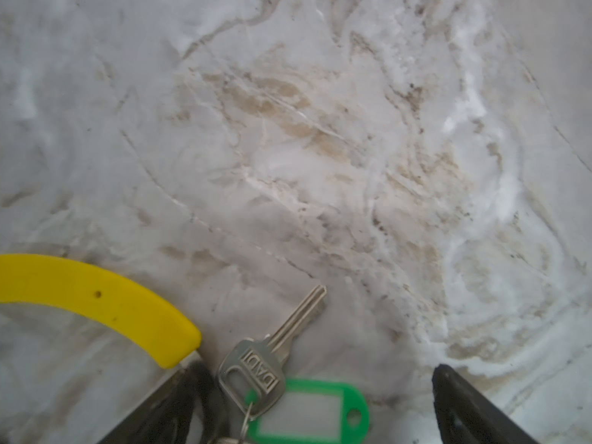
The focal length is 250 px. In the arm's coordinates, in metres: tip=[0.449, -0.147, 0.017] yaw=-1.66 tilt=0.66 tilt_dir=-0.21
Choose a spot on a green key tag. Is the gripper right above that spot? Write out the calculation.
Green key tag: at (317, 418)
Where the gripper would land: (306, 379)
Gap right in the image ~ 0.003 m
Gap up in the image ~ -0.014 m
Image right, in the arm's axes = (cos(yaw), sin(yaw)) = (cos(-1.66), sin(-1.66)) = (-0.089, -0.996)
Image up, in the arm's axes = (-sin(yaw), cos(yaw)) = (0.996, -0.089)
Move = gap right * image right + gap up * image up = 0.003 * (-0.089, -0.996) + (-0.014) * (0.996, -0.089) = (-0.014, -0.002) m
Target = tip + move = (0.449, -0.147) + (-0.014, -0.002) = (0.435, -0.149) m
Length of the move = sqrt((-0.014)**2 + (-0.002)**2) = 0.014 m
Lined up (within 0.02 m)? 0.014 < 0.02, so yes
